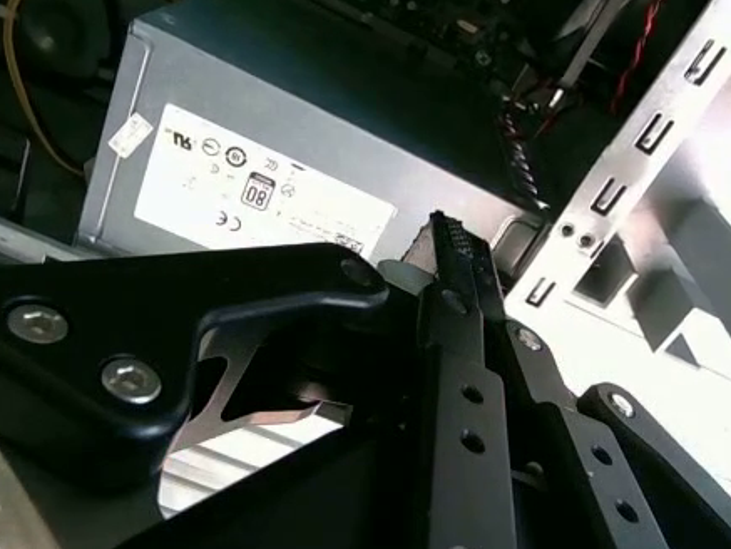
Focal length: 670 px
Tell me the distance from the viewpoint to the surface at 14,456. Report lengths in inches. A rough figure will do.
3 inches
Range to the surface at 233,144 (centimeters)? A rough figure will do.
21 centimeters
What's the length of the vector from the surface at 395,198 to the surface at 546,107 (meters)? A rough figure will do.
0.13 meters
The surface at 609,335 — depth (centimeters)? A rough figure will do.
42 centimeters
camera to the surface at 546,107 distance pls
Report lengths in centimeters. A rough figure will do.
31 centimeters
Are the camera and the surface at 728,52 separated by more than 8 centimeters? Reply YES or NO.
YES
